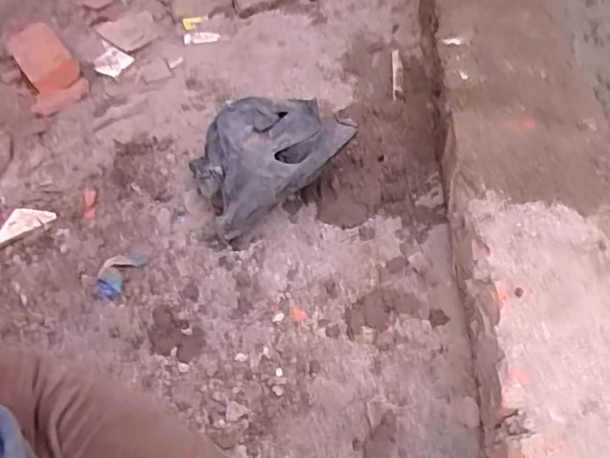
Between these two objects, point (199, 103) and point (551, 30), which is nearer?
point (551, 30)

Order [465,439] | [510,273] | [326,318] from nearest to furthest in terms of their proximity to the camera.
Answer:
1. [510,273]
2. [465,439]
3. [326,318]

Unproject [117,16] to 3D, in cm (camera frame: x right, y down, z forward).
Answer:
(-33.8, -38.1, 101.8)

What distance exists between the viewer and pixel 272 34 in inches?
36.59

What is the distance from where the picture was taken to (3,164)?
851 mm

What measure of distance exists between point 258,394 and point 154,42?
2.103 feet

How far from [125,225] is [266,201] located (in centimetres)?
21.9

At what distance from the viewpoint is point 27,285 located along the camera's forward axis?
0.73 m

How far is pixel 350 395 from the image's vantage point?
58.8 centimetres

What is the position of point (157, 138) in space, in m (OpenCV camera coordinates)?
(-0.211, -0.130, 0.811)

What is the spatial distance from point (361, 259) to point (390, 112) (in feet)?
0.82

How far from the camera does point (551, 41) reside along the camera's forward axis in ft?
2.11

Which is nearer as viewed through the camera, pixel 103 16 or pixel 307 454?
pixel 307 454

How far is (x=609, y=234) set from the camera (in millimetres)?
498

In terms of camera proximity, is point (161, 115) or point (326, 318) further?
point (161, 115)

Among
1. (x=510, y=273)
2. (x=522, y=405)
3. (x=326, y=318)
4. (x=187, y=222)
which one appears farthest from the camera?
(x=187, y=222)

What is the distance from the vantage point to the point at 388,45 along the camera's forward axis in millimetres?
860

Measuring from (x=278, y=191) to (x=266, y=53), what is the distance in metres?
0.34

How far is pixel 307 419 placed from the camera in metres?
0.59

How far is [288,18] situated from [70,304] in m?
0.59

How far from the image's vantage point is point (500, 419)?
45.0 centimetres

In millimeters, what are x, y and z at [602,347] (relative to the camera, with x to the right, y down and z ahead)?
(234, 93, 445)

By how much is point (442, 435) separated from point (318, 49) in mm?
633
